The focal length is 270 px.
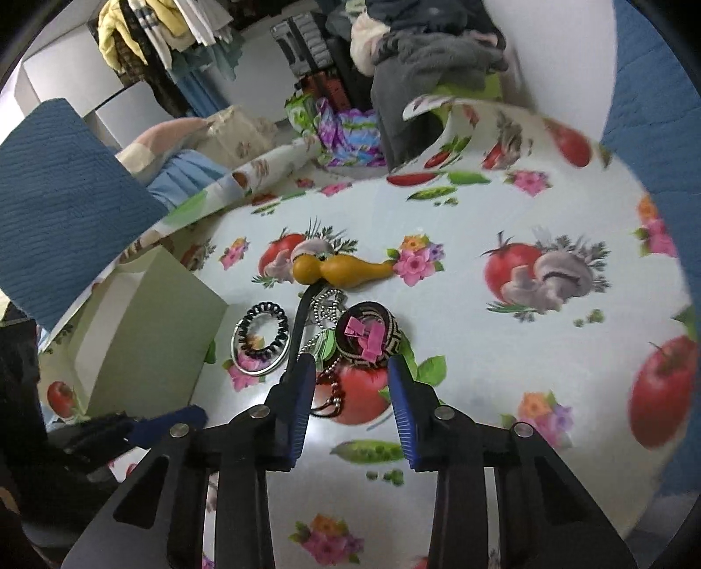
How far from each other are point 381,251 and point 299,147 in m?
0.47

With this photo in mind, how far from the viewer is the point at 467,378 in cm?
16.7

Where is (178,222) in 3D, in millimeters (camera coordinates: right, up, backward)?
(-270, 113, -363)

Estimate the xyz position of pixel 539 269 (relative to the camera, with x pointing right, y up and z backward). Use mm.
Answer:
(159, 19, -181)

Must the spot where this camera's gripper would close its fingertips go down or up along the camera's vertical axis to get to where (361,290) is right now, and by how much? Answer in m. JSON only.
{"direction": "up", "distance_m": 0.038}

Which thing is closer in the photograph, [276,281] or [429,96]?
[276,281]

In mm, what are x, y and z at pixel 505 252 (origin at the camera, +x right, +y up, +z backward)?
(136, 35, -203)

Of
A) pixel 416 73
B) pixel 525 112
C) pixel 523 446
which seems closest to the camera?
pixel 523 446

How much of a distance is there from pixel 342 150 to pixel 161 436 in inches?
50.67

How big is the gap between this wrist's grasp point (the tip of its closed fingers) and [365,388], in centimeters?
6.8

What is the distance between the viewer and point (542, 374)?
0.471 feet

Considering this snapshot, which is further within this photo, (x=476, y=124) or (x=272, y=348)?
(x=476, y=124)

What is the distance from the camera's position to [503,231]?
21.3cm

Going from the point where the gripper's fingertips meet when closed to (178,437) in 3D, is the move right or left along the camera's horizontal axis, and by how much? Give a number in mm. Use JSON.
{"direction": "left", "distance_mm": 50}

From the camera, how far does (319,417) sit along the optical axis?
0.18m

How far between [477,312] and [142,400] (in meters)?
0.30

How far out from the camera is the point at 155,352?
202 mm

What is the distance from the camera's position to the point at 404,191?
0.28 m

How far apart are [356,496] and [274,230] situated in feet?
0.99

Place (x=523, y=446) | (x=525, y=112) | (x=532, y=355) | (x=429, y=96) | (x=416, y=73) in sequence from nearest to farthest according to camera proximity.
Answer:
1. (x=523, y=446)
2. (x=532, y=355)
3. (x=525, y=112)
4. (x=429, y=96)
5. (x=416, y=73)

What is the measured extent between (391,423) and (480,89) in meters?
0.63

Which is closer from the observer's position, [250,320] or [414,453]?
[414,453]

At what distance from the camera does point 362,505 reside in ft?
0.46

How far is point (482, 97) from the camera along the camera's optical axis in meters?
0.43

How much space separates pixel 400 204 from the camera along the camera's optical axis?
0.27 m

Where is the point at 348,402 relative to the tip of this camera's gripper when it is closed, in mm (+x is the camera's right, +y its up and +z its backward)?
(0, -42, -56)

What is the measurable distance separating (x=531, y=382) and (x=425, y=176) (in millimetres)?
243
